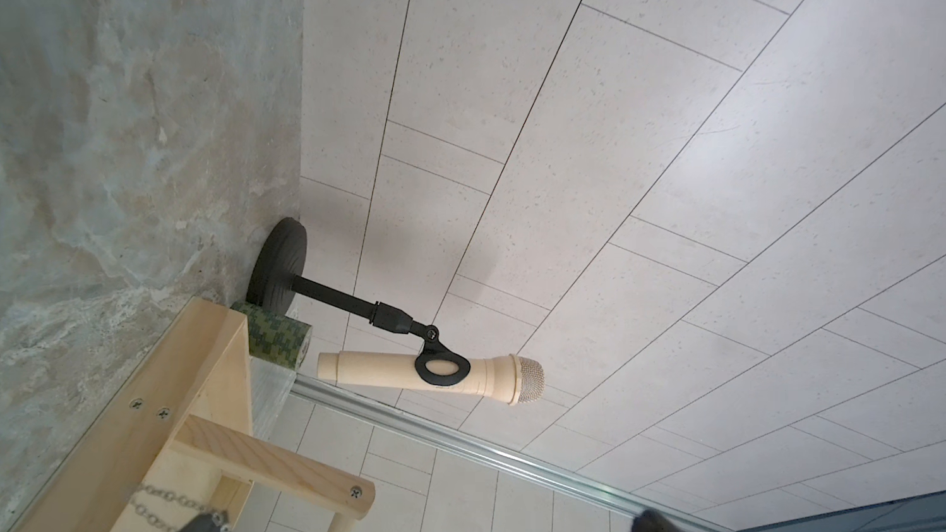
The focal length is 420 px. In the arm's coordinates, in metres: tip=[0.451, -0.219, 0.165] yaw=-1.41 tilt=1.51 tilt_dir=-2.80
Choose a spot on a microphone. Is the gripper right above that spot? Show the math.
Microphone: at (509, 379)
Spot straight below the gripper: left of the image
Gap right in the image ≈ -0.093 m (measured parallel to the ground, though from here the point appears right of the landing spot)
Gap up in the image ≈ -0.302 m
Image right, in the arm's axes = (cos(yaw), sin(yaw)) = (cos(-1.41), sin(-1.41)) = (0.160, -0.987)
Image up, in the arm's axes = (-sin(yaw), cos(yaw)) = (0.987, 0.160)
Move = gap right × image right + gap up × image up = -0.093 × (0.160, -0.987) + (-0.302) × (0.987, 0.160) = (-0.313, 0.043) m
Target = tip + move = (0.451, -0.219) + (-0.313, 0.043) = (0.138, -0.176) m
Distance to move = √((-0.313)² + 0.043²) = 0.316 m
Lined up (within 0.02 m)? 0.316 ≥ 0.02, so no
